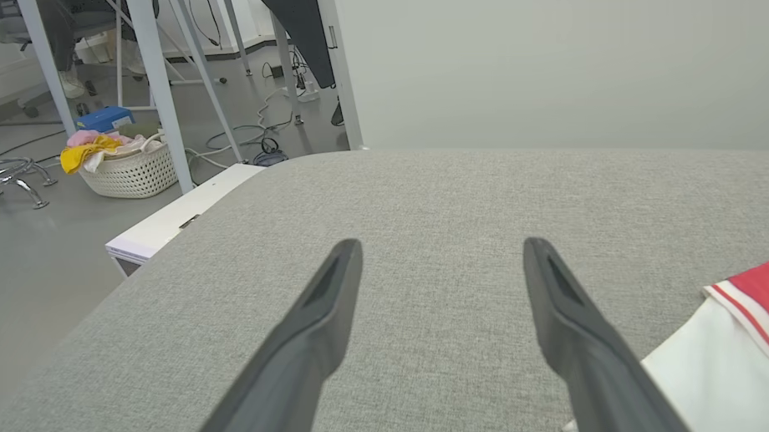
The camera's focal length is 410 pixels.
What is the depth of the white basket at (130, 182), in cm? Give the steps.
Physical size ~ 12.7 cm
Opposite edges: (122, 157), (135, 197)
Apparent size = sqrt((135 - 122)**2 + (197 - 157)**2) = 42 px
Depth = focal length * physical size / apparent size = 410 * 12.7 / 42 = 124.0 cm
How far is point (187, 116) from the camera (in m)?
1.920
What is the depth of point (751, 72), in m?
0.548
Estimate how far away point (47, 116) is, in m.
2.207
